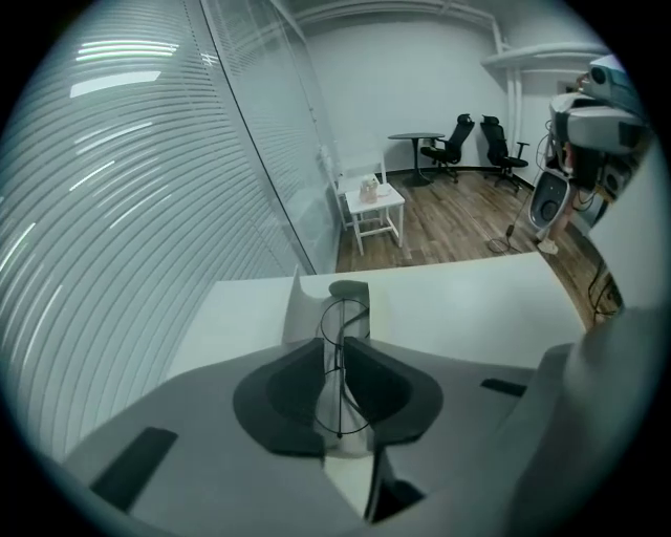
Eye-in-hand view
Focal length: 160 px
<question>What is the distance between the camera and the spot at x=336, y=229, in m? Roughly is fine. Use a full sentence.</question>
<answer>The range from the camera to the spot at x=336, y=229 is 1.48 m.</answer>
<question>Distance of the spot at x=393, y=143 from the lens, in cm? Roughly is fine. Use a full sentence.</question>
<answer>The distance between the lens and the spot at x=393, y=143 is 209 cm.</answer>
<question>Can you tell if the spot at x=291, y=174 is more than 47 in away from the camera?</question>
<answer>no</answer>
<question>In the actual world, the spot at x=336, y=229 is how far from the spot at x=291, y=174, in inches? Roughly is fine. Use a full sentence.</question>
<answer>The Euclidean distance from the spot at x=336, y=229 to the spot at x=291, y=174 measures 32 in.</answer>
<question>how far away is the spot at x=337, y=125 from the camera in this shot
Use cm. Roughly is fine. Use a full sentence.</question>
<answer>From where the picture was taken, the spot at x=337, y=125 is about 191 cm away.</answer>
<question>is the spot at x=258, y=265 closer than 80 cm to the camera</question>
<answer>yes</answer>
